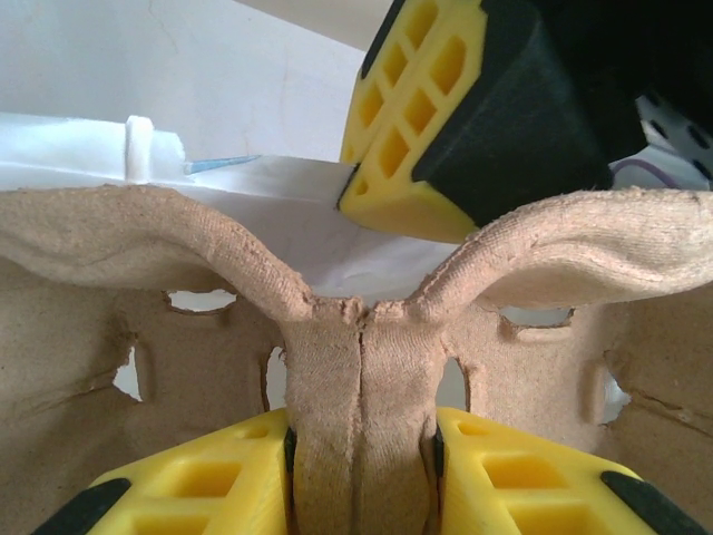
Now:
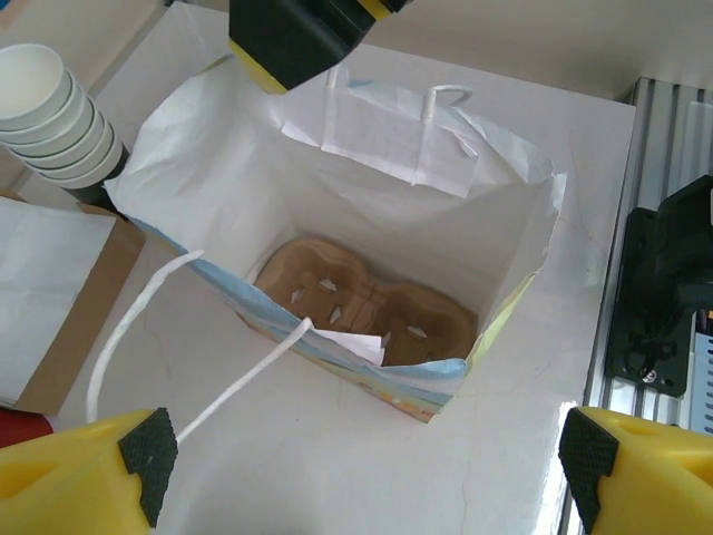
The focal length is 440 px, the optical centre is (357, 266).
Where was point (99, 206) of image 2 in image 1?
out of view
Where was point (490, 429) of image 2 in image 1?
hidden
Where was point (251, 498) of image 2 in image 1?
out of view
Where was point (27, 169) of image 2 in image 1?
out of view
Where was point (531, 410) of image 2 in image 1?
hidden
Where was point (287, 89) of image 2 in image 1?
moved
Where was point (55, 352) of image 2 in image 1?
out of view
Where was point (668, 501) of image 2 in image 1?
on the gripper
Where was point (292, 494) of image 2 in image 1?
out of view
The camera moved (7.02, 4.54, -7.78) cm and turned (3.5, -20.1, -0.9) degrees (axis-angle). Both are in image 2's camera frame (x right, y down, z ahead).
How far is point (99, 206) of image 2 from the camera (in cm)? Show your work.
Match in image 1: out of view, so can't triangulate
Estimated depth ≈ 47.6 cm
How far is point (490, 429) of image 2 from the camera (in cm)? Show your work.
Match in image 1: hidden, so can't triangulate
Estimated depth ≈ 41.0 cm
